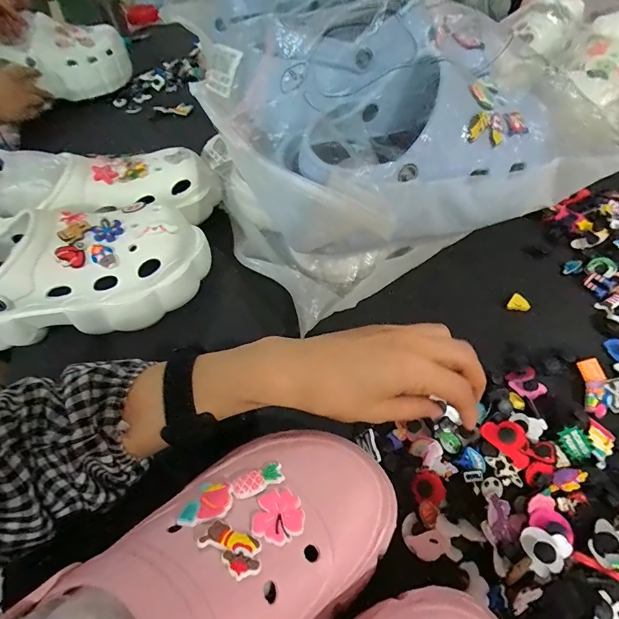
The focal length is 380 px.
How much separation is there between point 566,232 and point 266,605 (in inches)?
17.94

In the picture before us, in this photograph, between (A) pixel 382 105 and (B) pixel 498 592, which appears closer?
(B) pixel 498 592

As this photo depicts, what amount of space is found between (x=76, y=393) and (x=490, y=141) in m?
0.351

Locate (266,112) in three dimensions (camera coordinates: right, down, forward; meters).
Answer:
(-0.032, -0.143, 0.278)

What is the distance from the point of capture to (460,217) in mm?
329

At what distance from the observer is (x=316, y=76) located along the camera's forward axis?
11.53 inches

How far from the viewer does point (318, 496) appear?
0.703 ft

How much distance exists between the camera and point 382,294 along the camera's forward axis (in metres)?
0.397

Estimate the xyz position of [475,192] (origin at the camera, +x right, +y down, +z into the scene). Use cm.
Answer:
(13.7, -9.6, 31.5)

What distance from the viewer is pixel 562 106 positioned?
313 millimetres

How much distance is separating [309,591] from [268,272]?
0.285 meters

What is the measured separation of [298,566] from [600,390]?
0.918ft

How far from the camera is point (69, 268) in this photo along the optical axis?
0.342 meters

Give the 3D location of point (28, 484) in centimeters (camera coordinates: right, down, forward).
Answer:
(-17.0, 10.6, 23.0)

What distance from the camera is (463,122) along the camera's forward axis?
0.290 m

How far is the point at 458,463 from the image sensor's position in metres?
0.275

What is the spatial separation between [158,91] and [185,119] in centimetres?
8.9

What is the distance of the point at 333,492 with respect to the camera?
0.216 meters

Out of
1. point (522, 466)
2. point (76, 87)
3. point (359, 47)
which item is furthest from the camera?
point (76, 87)

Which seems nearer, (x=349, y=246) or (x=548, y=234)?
(x=349, y=246)

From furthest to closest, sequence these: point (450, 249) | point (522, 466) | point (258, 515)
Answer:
point (450, 249)
point (522, 466)
point (258, 515)

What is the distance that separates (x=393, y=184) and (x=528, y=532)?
9.91 inches

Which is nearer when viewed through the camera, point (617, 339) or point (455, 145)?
point (455, 145)
